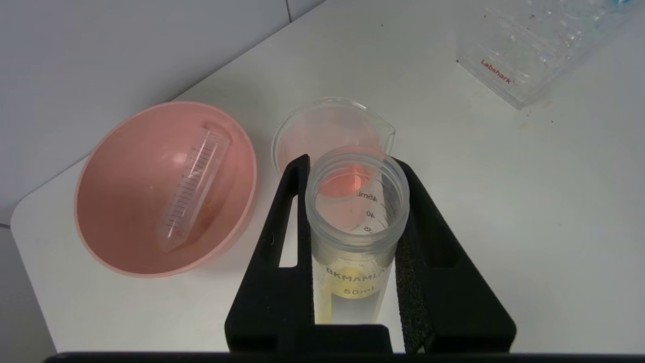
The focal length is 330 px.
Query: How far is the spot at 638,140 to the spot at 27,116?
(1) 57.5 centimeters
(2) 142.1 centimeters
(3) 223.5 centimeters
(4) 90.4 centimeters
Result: 1
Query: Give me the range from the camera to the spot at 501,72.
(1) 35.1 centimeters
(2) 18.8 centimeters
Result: 1
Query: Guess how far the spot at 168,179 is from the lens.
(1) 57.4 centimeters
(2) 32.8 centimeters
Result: 2
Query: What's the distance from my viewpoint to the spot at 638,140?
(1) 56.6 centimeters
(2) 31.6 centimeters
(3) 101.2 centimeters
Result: 2
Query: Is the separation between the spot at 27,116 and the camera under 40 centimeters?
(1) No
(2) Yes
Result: 2
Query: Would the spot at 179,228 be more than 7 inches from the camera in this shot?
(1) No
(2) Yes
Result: 2
